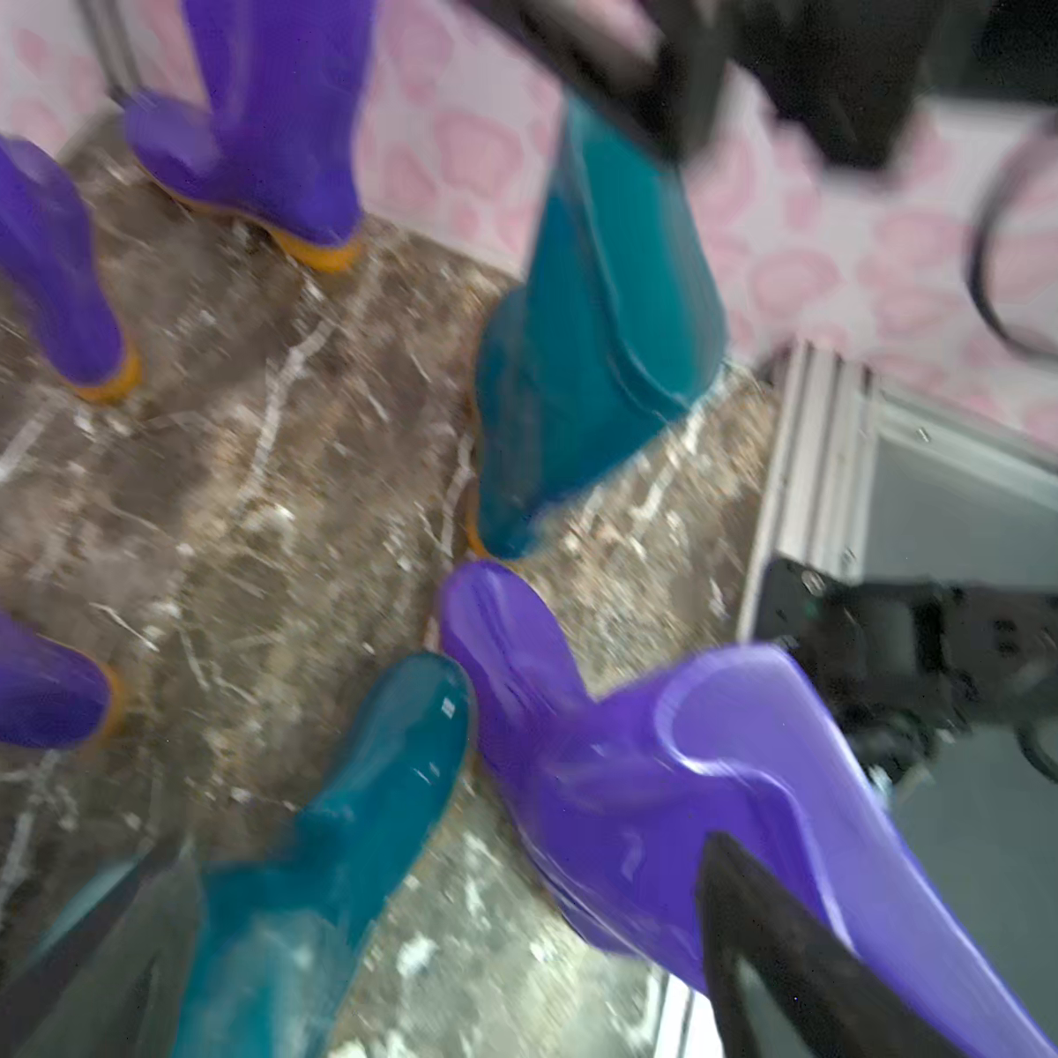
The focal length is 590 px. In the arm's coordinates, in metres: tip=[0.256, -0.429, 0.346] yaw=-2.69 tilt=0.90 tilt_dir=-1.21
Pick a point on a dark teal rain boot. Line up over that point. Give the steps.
Dark teal rain boot: at (607, 339)
Going straight down, the gripper lands at: (392, 827)
Gap right in the picture ~ 0.070 m
Gap up in the picture ~ 0.161 m
Picture right, in the arm's axes = (cos(yaw), sin(yaw)) = (cos(-2.69), sin(-2.69)) = (-0.900, -0.436)
Picture up, in the arm's axes = (-sin(yaw), cos(yaw)) = (0.436, -0.900)
Move = gap right * picture right + gap up * picture up = 0.070 * (-0.900, -0.436) + 0.161 * (0.436, -0.900) = (0.007, -0.175) m
New position = tip + move = (0.256, -0.429) + (0.007, -0.175) = (0.263, -0.604) m
Length of the move = sqrt(0.007**2 + (-0.175)**2) = 0.175 m
Lined up before moving (within 0.02 m)? 0.175 >= 0.02, so no
